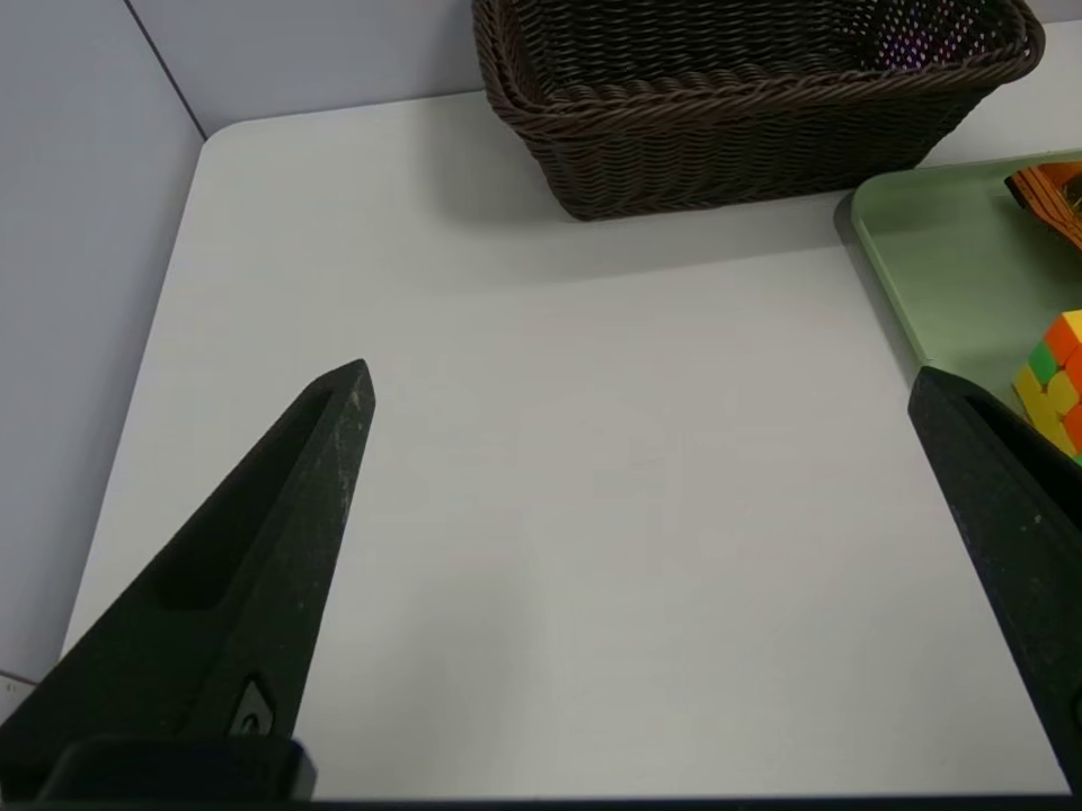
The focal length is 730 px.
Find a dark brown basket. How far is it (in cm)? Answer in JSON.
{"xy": [683, 103], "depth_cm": 35.9}
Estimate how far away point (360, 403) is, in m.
0.12
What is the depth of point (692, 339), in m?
0.40
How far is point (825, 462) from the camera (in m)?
0.35
